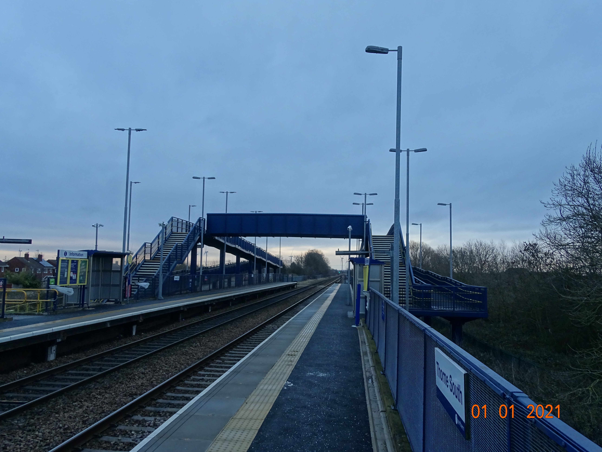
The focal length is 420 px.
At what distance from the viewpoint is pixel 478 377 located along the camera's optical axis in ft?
9.09

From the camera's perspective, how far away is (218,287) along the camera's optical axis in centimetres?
3719

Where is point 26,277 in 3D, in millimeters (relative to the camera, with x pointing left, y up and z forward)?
(23824, -4423, 36438)

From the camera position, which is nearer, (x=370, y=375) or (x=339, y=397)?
(x=339, y=397)

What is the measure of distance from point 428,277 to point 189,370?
23537 millimetres

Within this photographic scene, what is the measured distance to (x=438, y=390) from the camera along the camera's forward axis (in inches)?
148

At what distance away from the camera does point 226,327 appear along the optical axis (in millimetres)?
18297

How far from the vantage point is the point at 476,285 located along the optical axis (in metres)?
34.1

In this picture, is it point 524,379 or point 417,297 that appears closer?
point 524,379

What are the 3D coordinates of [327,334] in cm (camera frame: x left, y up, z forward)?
(-94, -389, 1507)

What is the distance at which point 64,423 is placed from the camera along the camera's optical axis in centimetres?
655

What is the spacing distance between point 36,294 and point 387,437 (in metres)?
20.5

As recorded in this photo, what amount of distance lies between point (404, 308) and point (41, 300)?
14784 mm

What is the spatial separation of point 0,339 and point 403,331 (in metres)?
9.09

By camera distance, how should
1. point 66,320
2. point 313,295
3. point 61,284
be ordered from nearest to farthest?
point 66,320
point 61,284
point 313,295

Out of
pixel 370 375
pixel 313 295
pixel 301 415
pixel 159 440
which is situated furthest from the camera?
pixel 313 295

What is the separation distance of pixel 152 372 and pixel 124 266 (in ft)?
45.2

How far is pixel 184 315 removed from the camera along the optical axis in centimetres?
2164

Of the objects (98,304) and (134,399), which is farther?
(98,304)

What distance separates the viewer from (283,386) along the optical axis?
8.16 meters

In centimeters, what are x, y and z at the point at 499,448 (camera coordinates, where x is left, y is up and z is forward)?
(-116, -129, 245)

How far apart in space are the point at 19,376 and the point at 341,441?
7897 millimetres

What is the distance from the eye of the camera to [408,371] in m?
5.48
